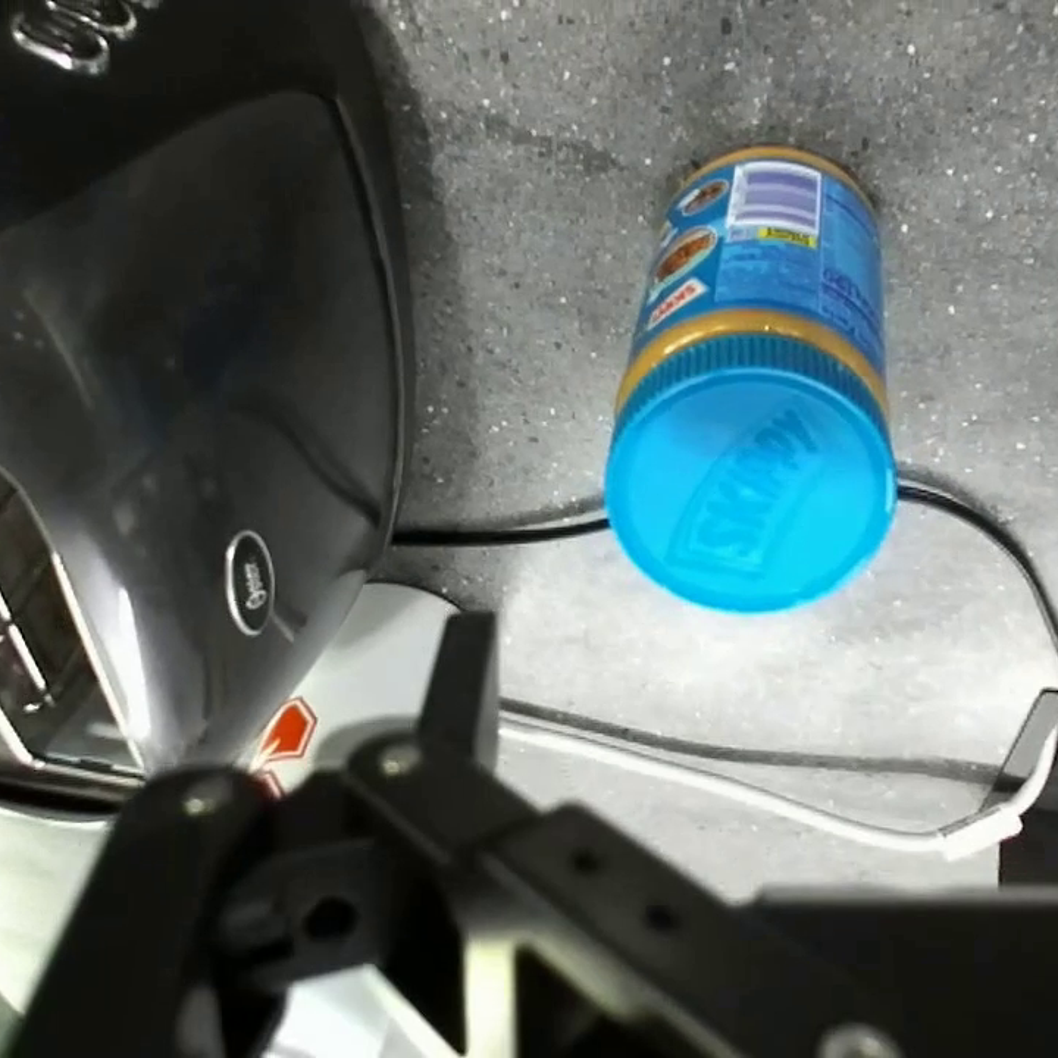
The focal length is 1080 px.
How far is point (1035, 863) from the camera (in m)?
0.558
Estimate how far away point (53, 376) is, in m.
0.234
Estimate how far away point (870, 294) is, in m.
0.300
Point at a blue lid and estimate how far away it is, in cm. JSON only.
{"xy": [754, 457], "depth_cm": 26.7}
